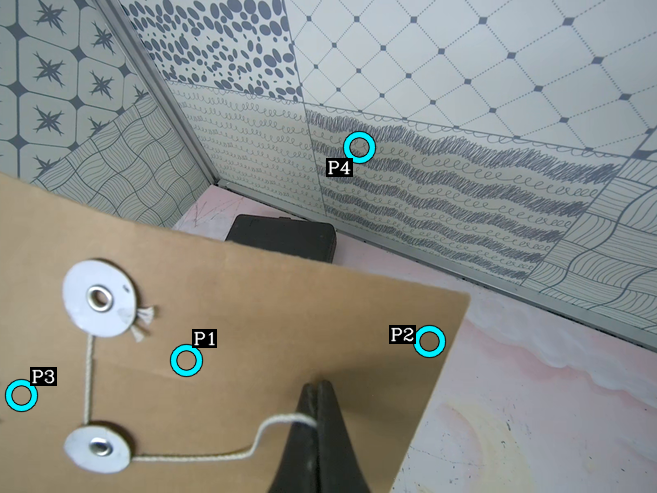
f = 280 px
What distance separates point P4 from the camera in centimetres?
46.9
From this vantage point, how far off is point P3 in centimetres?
9.4
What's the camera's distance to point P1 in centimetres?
8.8
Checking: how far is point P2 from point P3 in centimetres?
14.4
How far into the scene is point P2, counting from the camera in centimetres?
8.9
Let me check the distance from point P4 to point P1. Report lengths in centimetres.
43.7
